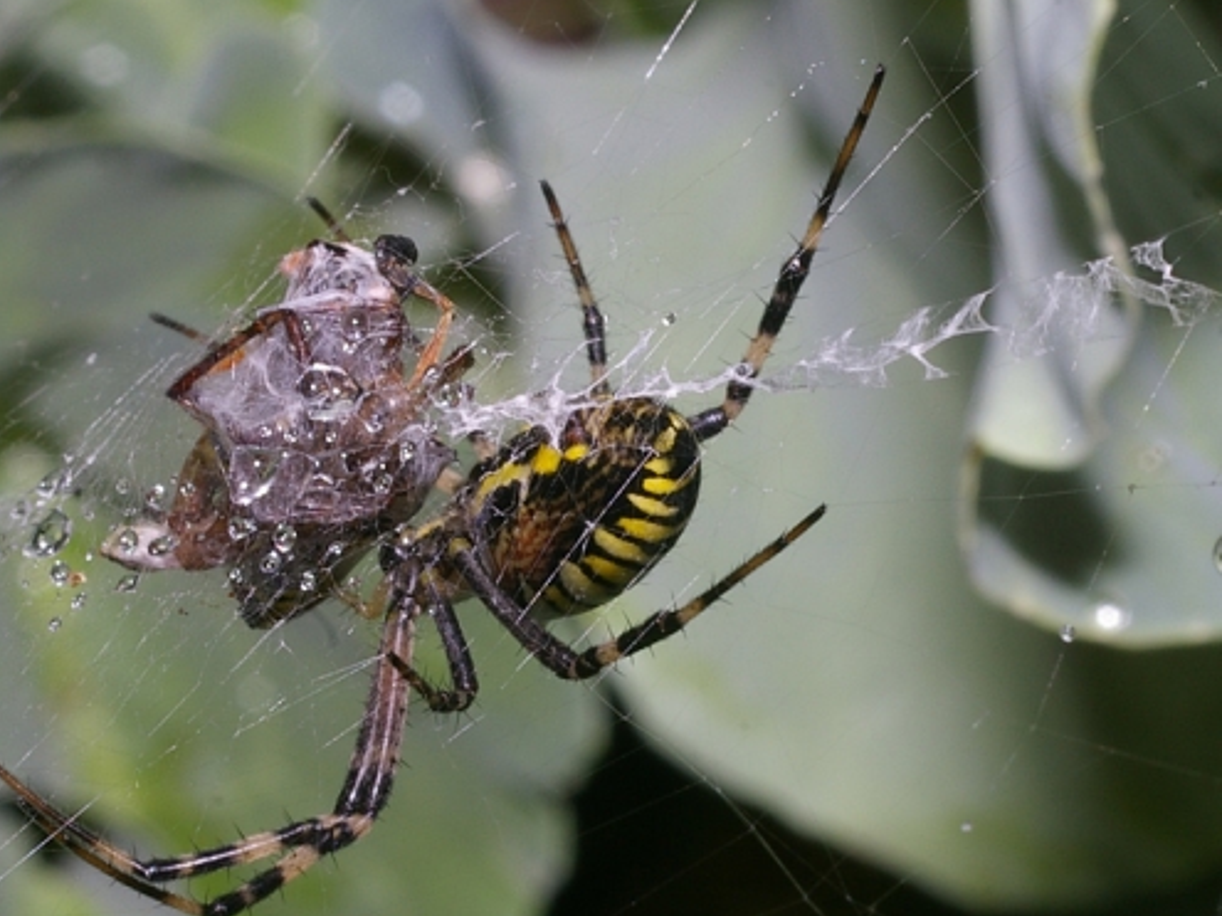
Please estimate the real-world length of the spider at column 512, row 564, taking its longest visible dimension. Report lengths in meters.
0.046 m
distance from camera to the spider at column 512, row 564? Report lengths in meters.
0.085 m
